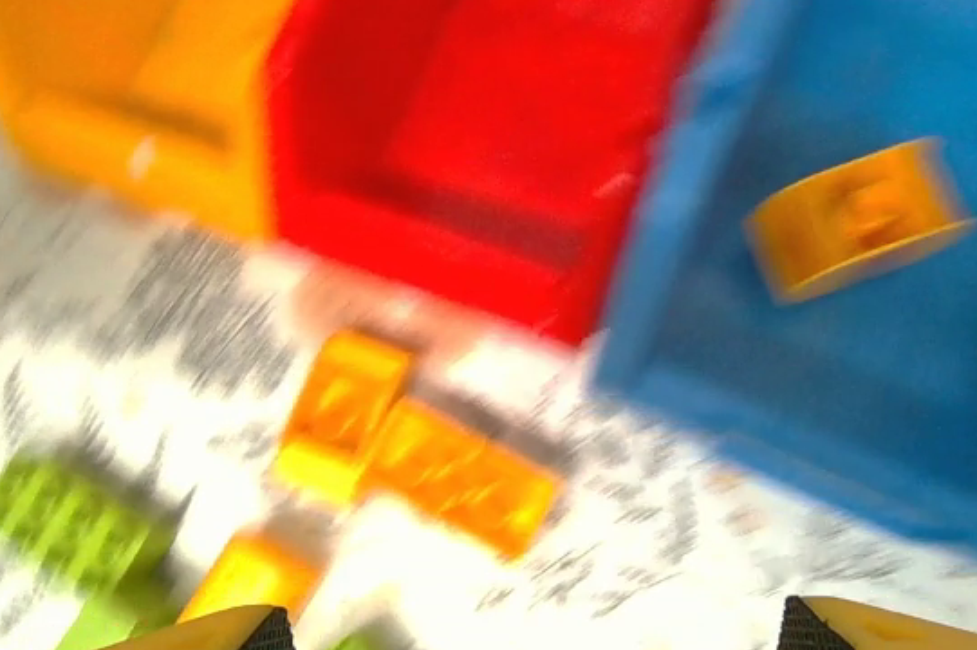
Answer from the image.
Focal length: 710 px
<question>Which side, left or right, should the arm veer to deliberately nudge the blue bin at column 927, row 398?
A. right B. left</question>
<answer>A</answer>
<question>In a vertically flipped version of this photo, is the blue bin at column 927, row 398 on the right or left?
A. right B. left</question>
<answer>A</answer>
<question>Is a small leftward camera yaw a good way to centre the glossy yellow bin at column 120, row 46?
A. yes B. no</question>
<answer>A</answer>
